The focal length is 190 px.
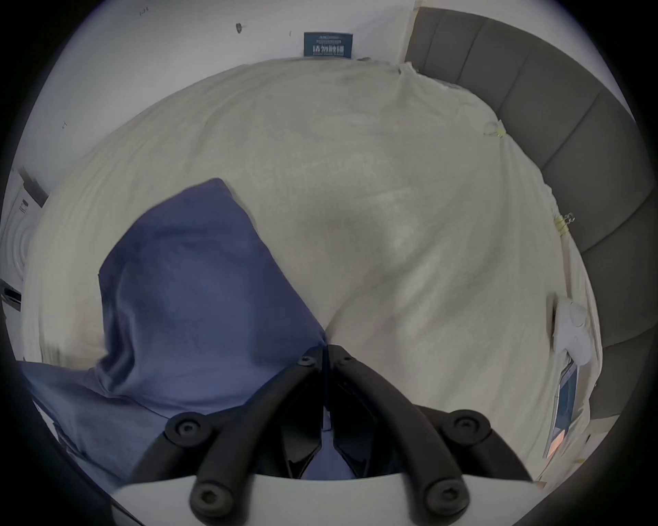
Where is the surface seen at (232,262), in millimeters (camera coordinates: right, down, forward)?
(-67, -1, 125)

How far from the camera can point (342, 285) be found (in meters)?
0.12

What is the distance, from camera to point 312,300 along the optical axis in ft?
0.39

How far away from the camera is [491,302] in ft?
0.38

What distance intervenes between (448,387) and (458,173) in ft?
0.65

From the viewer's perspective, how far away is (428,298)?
11.7 centimetres

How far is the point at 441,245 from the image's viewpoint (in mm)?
131

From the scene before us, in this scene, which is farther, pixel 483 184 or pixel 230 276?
pixel 483 184

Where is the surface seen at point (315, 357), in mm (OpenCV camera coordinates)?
(-7, 47, 91)

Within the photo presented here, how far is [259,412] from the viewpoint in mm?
49

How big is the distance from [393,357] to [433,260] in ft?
0.24

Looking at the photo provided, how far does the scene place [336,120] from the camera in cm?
18.7

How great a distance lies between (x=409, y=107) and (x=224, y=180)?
0.28 metres

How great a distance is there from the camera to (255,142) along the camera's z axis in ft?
0.56

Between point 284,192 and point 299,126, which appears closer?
point 284,192

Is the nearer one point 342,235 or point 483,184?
point 342,235

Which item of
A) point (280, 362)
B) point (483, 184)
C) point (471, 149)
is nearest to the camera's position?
point (280, 362)

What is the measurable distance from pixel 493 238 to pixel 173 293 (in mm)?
272

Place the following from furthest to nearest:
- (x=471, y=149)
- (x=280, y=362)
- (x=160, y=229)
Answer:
(x=471, y=149)
(x=160, y=229)
(x=280, y=362)

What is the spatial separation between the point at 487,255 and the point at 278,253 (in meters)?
0.17

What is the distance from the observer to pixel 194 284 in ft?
0.39

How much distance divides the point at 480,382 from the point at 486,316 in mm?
51

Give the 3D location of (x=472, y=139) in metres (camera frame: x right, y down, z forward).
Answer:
(0.211, -0.184, 0.197)
